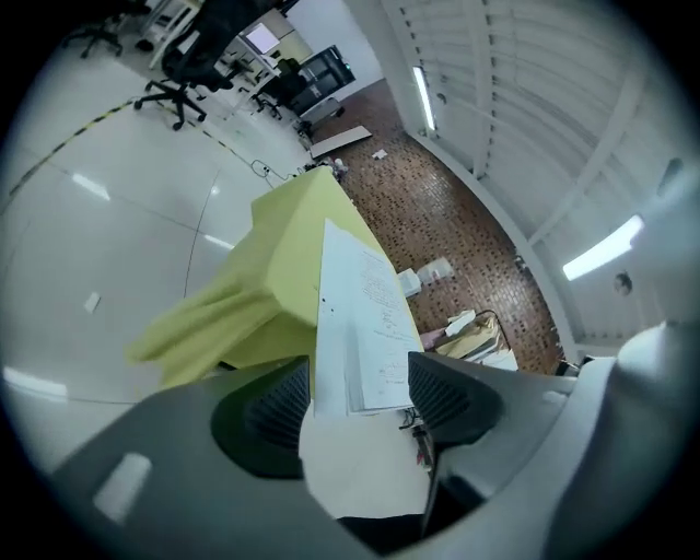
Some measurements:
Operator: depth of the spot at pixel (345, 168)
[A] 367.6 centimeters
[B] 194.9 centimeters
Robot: [A] 367.6 centimeters
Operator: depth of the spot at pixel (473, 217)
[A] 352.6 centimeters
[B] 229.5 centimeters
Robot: [B] 229.5 centimeters
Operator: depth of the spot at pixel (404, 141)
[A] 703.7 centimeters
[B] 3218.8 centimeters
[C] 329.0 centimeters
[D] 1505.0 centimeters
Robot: [C] 329.0 centimeters
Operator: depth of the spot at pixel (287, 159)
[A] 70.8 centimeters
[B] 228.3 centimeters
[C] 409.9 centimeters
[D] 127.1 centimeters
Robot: [B] 228.3 centimeters
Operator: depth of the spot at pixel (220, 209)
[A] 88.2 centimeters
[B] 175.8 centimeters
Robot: [A] 88.2 centimeters
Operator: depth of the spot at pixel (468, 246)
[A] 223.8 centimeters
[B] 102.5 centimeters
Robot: [A] 223.8 centimeters
